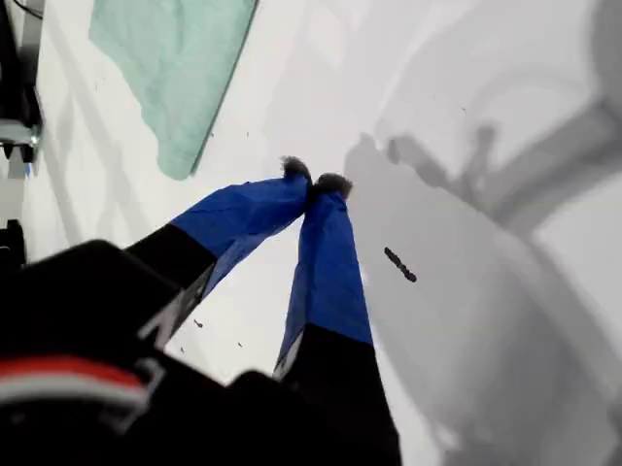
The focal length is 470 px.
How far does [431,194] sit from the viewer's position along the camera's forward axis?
165 millimetres

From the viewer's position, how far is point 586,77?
0.408 ft

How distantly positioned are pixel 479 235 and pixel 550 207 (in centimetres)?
2.4

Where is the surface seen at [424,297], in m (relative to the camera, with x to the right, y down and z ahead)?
(0.043, 0.024, 0.175)

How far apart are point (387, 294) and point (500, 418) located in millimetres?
57

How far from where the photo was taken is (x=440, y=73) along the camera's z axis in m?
0.156

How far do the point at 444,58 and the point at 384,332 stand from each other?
104mm

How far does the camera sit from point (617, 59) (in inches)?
4.68

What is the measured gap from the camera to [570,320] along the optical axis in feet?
0.455

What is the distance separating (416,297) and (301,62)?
0.361 ft

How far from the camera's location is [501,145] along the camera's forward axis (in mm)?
144

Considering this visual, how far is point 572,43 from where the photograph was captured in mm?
125

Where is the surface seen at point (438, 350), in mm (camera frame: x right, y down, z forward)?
(48, 43, 174)

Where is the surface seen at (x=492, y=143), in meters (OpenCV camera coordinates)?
(0.056, -0.027, 0.146)

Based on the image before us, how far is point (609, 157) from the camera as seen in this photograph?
123mm

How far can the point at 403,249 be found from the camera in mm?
178

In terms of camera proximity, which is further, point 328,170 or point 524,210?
point 328,170

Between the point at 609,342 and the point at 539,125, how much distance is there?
0.205 feet

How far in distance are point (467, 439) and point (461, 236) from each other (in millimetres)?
74
